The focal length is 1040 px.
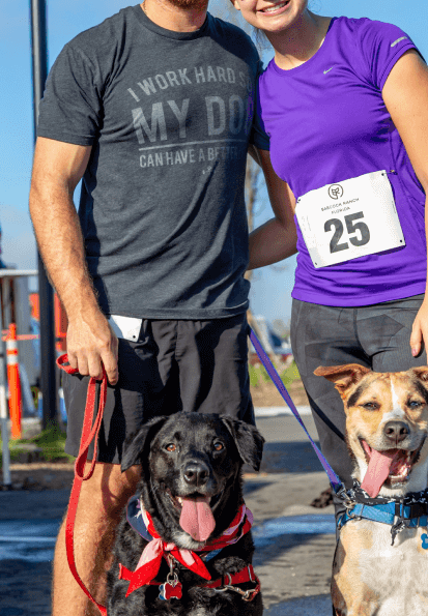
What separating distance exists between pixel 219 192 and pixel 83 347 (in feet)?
2.17

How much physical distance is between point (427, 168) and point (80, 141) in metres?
1.06

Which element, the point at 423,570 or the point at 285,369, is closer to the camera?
the point at 423,570

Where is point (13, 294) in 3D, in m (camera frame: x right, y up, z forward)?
(-3.89, 0.26, 20.21)

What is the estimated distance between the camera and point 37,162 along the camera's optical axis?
326cm

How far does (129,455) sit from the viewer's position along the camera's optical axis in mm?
2957

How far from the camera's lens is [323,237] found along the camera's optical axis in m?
3.13

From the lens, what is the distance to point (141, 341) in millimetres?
3173

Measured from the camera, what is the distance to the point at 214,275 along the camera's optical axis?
324 cm

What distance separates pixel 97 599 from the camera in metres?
3.31

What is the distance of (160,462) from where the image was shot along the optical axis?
9.56 ft

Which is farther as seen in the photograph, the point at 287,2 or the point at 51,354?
the point at 51,354

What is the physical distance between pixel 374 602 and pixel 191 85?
1.63m

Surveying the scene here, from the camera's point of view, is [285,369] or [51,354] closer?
[51,354]

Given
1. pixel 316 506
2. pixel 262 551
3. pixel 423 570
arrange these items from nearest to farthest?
pixel 423 570
pixel 262 551
pixel 316 506

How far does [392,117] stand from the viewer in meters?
3.00

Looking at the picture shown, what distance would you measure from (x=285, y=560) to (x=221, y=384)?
3195 millimetres

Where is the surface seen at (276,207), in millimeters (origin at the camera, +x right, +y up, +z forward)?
(218, 353, 3627)

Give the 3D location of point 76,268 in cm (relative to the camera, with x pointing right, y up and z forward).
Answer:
(-42, 12, 313)

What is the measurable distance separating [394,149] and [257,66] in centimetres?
63

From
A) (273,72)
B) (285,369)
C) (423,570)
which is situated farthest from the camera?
(285,369)

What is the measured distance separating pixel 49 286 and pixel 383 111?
27.3ft

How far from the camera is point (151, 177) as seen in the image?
10.5ft
